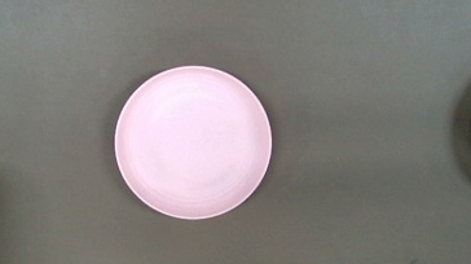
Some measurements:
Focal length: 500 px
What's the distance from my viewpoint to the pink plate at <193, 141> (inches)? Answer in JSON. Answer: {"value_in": 26}
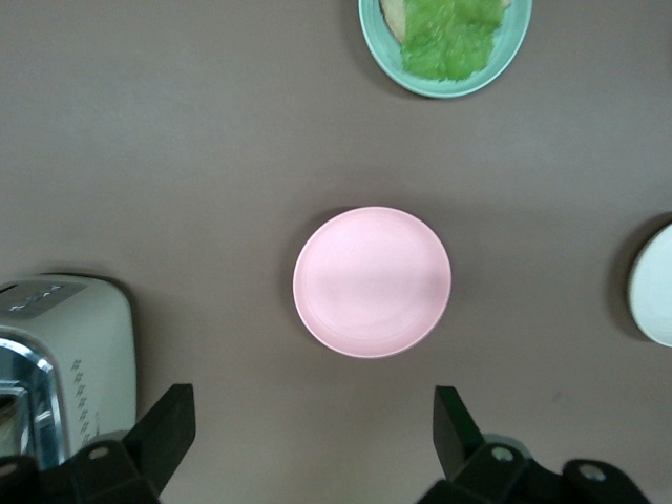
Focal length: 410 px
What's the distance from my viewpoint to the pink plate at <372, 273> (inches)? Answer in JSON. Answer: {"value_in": 21}
